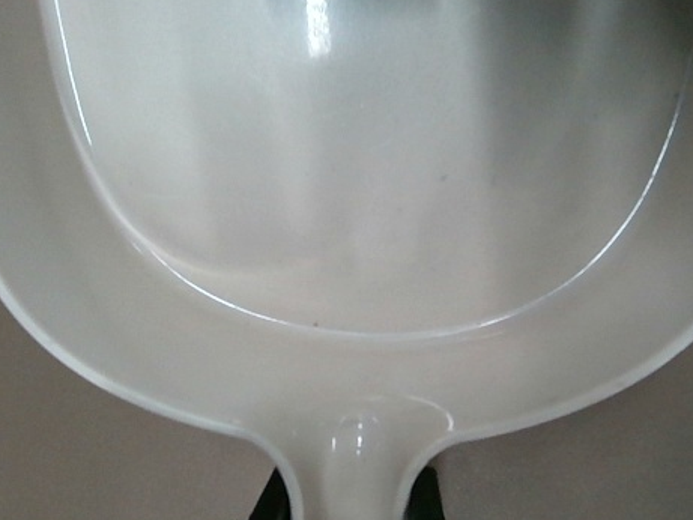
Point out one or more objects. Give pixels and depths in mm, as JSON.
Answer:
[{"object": "beige dustpan", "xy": [385, 161], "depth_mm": 200}]

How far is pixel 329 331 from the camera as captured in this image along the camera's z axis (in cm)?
19.8

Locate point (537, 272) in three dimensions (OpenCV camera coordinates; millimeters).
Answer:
(64, 4, 193)

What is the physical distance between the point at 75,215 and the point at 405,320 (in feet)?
0.37

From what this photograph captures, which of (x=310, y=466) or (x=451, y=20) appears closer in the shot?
(x=310, y=466)

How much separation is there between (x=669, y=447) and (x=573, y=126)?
0.377 feet

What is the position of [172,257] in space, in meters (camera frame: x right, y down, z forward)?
(-0.060, 0.000, 0.206)

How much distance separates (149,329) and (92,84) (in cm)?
9.1

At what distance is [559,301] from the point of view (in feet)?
0.61

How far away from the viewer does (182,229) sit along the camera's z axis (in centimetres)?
20.7

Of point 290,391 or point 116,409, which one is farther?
point 116,409

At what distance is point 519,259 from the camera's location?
194 millimetres

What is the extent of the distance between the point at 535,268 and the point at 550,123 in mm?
48

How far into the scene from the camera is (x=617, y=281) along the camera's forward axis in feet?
0.58

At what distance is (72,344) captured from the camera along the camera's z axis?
15.3 centimetres

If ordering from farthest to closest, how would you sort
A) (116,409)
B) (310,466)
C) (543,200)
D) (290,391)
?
(116,409)
(543,200)
(290,391)
(310,466)

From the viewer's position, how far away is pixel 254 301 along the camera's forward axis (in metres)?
0.20

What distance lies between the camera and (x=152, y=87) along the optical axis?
0.21 metres
